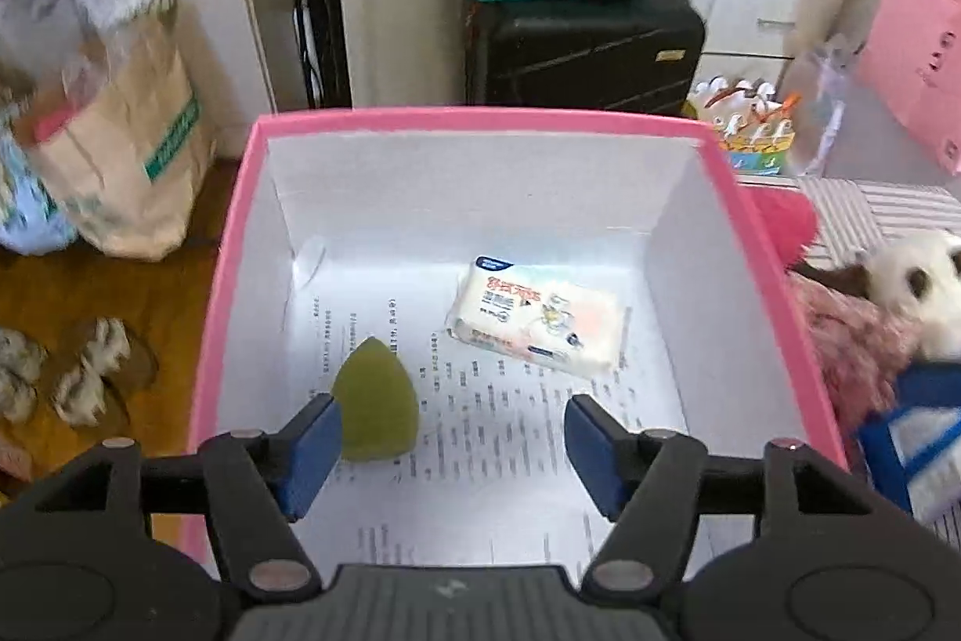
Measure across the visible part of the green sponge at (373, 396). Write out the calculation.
True size ≈ 5.4 cm
Opposite edges: (364, 340), (385, 459)
Size in the image = √((385 − 364)² + (459 − 340)²) = 121 px
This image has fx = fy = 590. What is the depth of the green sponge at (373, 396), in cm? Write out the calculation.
Depth = focal length × true size / size in the image = 590 × 5.4 / 121 = 26.3 cm
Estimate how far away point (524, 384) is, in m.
0.28
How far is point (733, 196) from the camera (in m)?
0.23
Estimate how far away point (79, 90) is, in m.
0.78
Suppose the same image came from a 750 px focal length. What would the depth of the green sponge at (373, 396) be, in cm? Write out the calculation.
Depth = focal length × true size / size in the image = 750 × 5.4 / 121 = 33.5 cm
